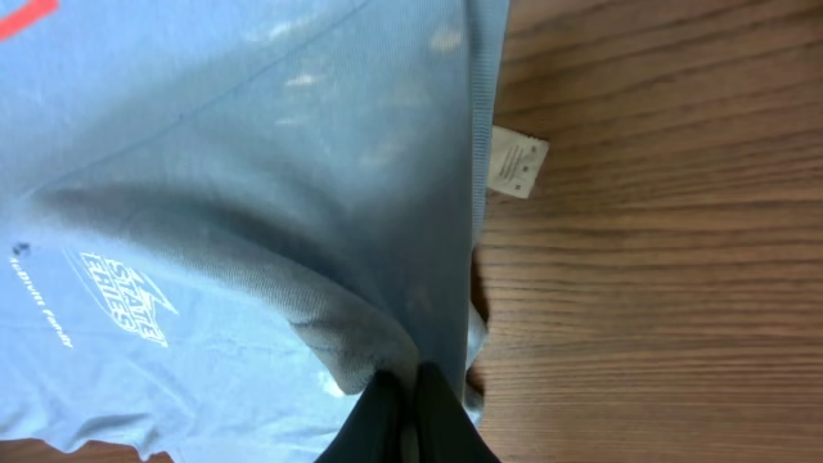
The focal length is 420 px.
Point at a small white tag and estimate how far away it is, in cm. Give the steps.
Pixel: (517, 163)
Edges: (503, 193), (522, 133)
Span in pixels = sqrt((522 - 503)**2 + (193 - 133)**2) = 63 px
Real span ~ 2.7 cm
Depth = focal length * real span / span in pixels = 420 * 2.7 / 63 = 18.0 cm
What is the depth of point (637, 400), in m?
0.217
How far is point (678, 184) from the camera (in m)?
0.166
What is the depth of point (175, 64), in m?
0.181
